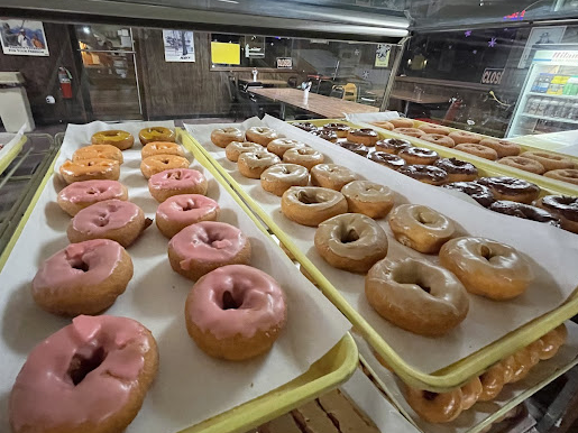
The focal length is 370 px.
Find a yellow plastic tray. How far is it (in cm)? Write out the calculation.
Location: (384, 349)
Opposite edges: (189, 137), (515, 349)
Size in the image = √((515 - 189)² + (349 - 137)²) = 389 px
Actual size ≈ 40.2 cm
Distance from the camera = focal length · actual size / size in the image = 370 · 40.2 / 389 = 38.2 cm
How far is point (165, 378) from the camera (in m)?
0.361
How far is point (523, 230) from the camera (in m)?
0.508
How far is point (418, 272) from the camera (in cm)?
46.9
